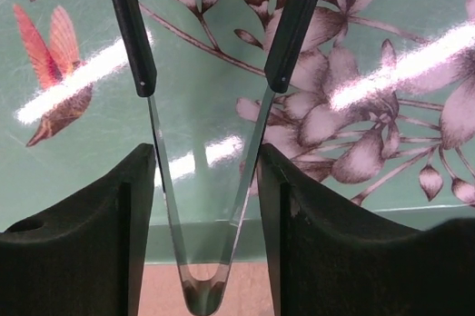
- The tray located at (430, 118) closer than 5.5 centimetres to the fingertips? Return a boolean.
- false
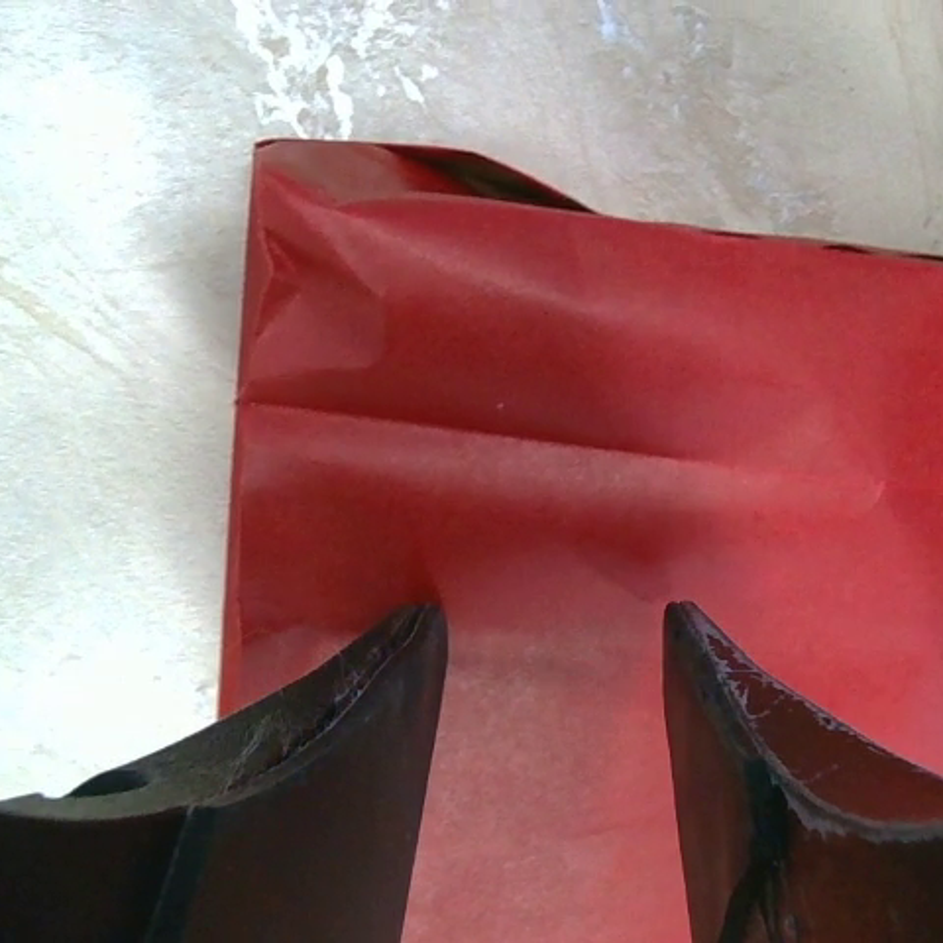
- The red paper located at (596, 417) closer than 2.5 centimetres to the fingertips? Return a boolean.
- false
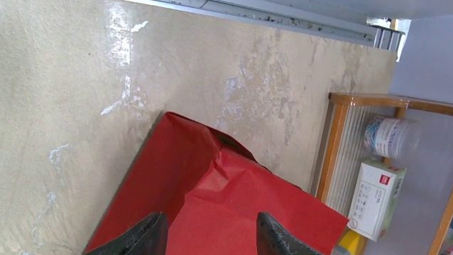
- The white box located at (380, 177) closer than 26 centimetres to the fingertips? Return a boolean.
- false
